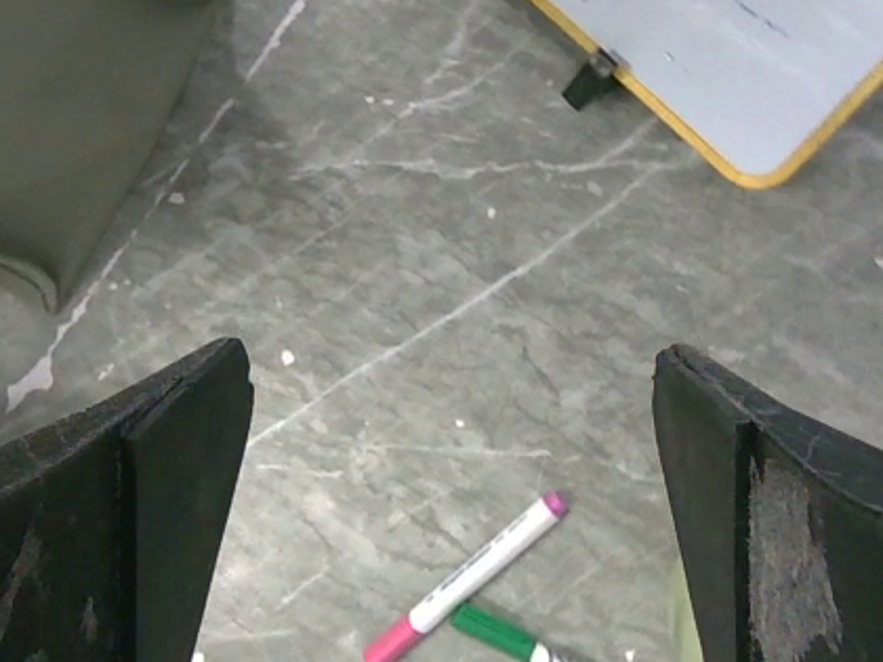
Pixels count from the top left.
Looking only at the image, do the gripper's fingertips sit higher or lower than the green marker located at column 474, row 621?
higher

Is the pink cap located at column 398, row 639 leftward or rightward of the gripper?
left

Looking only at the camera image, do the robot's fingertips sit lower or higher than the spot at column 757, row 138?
lower

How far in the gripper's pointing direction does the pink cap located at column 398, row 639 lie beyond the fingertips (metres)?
0.026 m

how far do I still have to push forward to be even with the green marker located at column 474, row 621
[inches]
1.3 in

